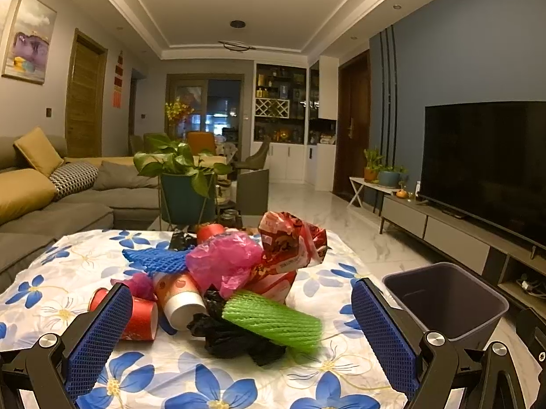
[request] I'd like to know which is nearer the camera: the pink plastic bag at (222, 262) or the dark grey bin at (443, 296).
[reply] pink plastic bag
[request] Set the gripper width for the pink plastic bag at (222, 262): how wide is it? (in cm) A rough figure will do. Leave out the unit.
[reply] 10
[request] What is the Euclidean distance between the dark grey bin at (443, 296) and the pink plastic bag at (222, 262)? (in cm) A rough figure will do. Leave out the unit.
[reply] 54
